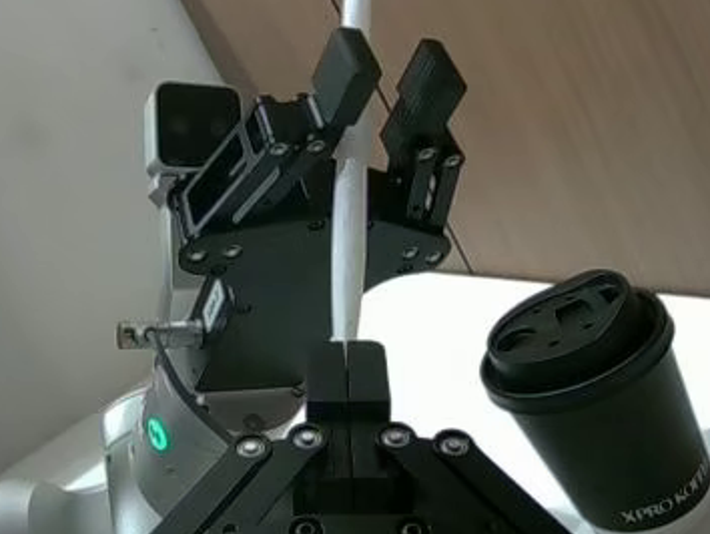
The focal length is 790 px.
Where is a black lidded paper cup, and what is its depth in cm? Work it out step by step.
Pixel: (608, 422)
Edge pixels: (548, 292), (666, 529)
Size in the image = sqrt((666 - 548)^2 + (529 - 292)^2) = 265 px
Real size ≈ 11.5 cm
Depth = focal length * real size / size in the image = 790 * 11.5 / 265 = 34.3 cm
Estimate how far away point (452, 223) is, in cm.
75.9
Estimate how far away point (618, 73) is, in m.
0.491
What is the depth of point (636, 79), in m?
0.481
